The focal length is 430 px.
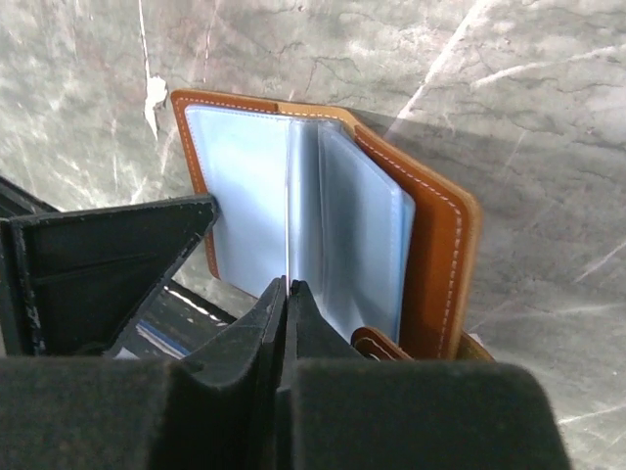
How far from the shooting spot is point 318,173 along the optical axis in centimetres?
15.1

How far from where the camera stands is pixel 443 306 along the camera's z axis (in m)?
0.142

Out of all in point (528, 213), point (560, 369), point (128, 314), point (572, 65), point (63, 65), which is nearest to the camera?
point (572, 65)

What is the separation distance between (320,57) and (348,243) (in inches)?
2.55

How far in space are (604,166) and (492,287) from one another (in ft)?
0.183

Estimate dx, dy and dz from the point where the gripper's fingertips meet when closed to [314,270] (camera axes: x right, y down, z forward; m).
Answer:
(0.009, -0.004, 0.014)

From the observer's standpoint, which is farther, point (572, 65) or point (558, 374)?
point (558, 374)

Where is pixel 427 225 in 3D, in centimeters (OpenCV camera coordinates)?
(3.6, -0.3, 13.2)

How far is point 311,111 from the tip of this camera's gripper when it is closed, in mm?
63

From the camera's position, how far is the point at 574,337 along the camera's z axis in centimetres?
14.9

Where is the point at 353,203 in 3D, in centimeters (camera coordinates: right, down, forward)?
(1.4, -1.1, 14.4)

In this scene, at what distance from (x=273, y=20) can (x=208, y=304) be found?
177mm

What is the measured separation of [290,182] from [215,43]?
0.064m

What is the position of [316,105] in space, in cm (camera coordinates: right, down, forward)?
(0.1, -4.6, 15.2)

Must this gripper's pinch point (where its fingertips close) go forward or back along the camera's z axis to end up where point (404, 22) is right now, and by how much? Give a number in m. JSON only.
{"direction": "back", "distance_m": 0.025}

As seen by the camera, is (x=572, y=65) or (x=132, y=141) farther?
(x=132, y=141)

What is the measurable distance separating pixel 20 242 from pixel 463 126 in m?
0.158

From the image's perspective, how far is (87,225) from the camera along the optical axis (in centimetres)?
17.0

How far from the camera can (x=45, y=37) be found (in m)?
0.216

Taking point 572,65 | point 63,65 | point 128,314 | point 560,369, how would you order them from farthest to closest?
point 63,65 → point 128,314 → point 560,369 → point 572,65

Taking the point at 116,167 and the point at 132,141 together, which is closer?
the point at 132,141

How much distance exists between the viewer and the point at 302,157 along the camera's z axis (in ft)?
0.481

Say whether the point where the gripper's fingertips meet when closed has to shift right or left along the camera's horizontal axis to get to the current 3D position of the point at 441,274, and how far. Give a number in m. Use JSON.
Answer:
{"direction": "right", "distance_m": 0.049}

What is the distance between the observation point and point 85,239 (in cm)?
17.0

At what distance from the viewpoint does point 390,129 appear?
144mm

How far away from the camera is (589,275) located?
5.31 inches

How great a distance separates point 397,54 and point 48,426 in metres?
0.130
